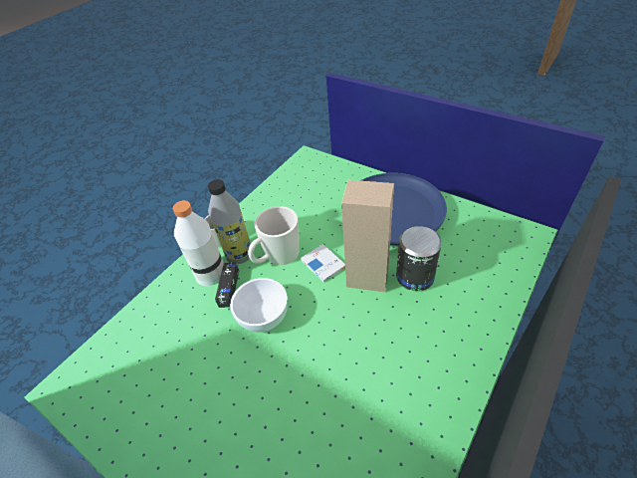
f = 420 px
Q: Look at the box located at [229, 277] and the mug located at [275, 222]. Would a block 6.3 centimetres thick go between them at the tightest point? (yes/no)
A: no
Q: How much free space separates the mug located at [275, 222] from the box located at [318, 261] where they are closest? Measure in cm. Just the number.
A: 1.2
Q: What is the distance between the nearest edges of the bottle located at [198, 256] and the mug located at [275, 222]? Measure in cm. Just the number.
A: 6.0
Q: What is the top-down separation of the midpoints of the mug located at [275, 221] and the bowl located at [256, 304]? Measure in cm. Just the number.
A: 15.8
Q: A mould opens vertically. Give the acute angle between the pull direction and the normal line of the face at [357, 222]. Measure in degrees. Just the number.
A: 90
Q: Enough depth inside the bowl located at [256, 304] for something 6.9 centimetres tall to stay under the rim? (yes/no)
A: no
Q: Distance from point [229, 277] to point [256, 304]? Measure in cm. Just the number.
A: 7.7
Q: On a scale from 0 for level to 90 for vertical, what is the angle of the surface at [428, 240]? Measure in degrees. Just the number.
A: 0
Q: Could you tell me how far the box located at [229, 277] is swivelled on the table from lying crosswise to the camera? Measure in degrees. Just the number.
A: 88
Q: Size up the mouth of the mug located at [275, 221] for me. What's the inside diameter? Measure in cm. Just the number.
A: 7.7
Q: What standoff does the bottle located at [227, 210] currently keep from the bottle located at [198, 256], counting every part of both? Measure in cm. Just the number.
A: 1.2
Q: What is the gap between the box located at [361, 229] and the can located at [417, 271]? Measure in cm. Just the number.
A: 1.6
